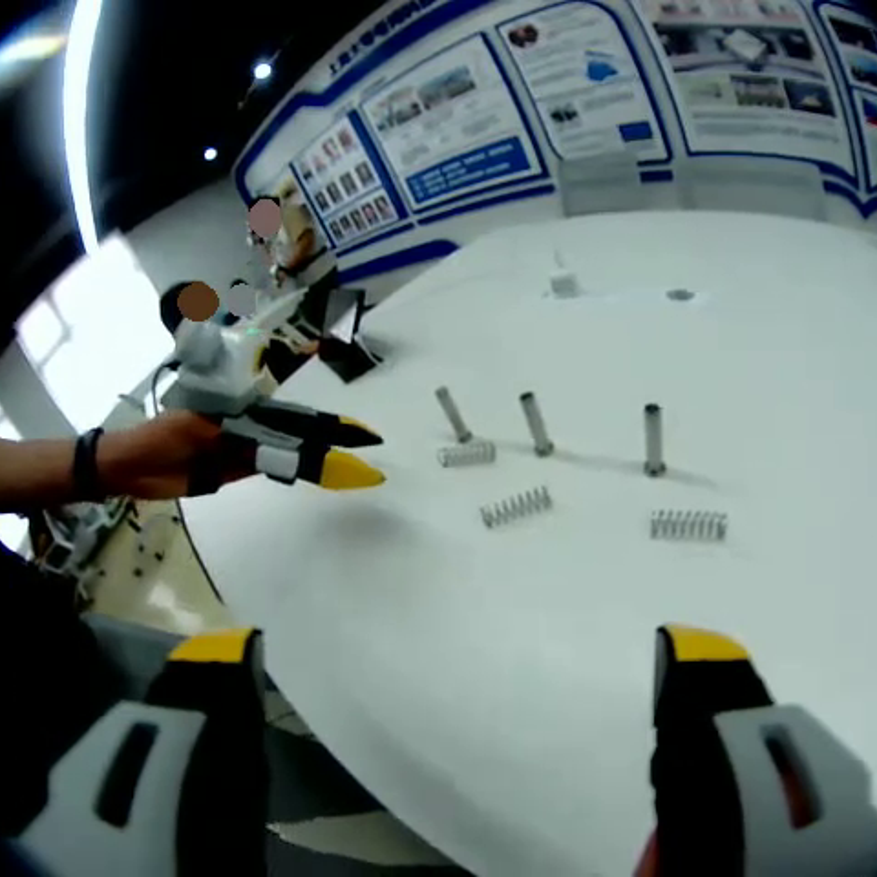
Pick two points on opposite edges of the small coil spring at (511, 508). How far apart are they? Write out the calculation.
True size ≈ 5.1 cm
Edge pixels: (483, 517), (549, 496)
Apparent size = √((549 − 483)² + (517 − 496)²) = 69 px
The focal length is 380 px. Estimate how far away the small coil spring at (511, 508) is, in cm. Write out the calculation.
Depth = focal length × true size / apparent size = 380 × 5.1 / 69 = 28.1 cm
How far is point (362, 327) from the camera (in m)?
0.785
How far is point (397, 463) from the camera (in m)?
0.379
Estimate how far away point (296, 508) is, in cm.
39.2
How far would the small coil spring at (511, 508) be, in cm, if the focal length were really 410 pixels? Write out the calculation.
Depth = focal length × true size / apparent size = 410 × 5.1 / 69 = 30.3 cm
